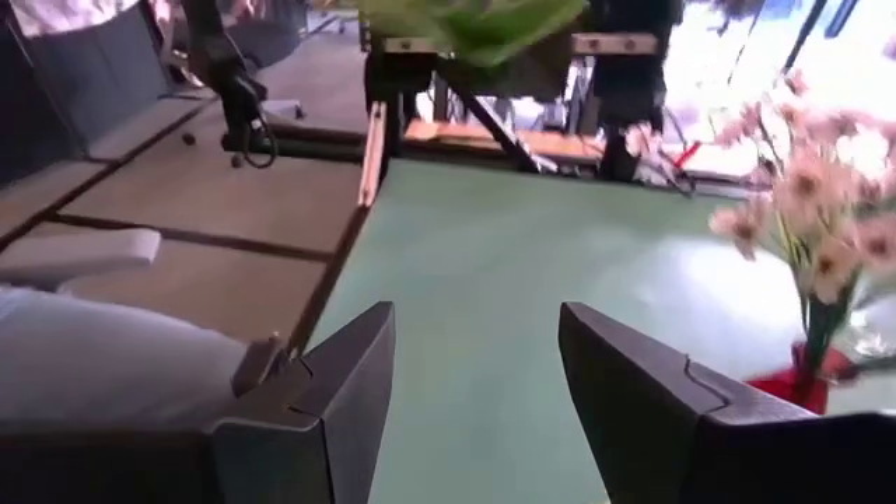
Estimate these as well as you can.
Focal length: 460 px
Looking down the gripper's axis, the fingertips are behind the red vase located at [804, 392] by 0.191 m.
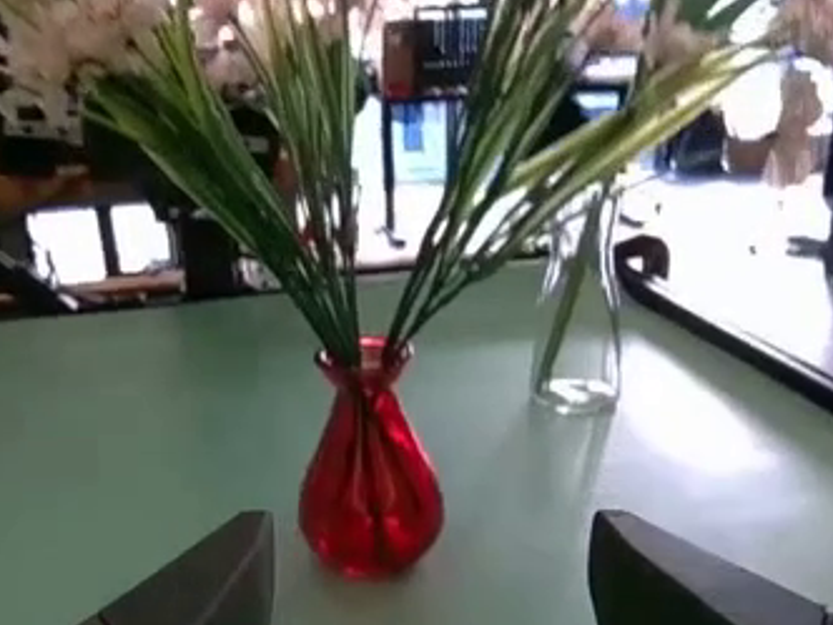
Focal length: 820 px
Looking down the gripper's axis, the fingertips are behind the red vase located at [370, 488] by 0.229 m.
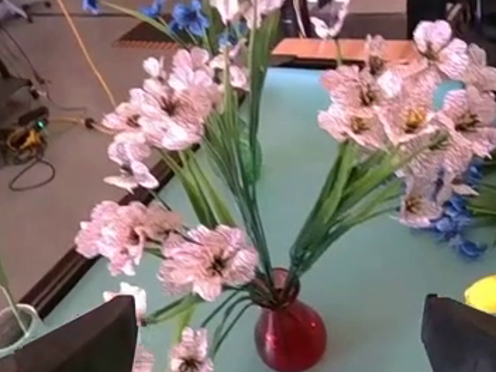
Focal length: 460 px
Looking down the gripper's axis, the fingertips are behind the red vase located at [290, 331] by 0.256 m.
